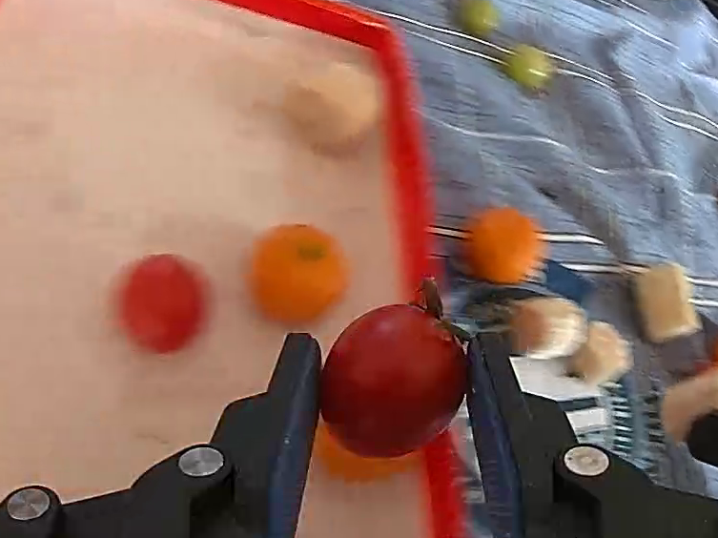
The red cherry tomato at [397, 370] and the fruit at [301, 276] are four inches apart.
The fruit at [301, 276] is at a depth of eight inches.
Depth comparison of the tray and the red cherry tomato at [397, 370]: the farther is the tray.
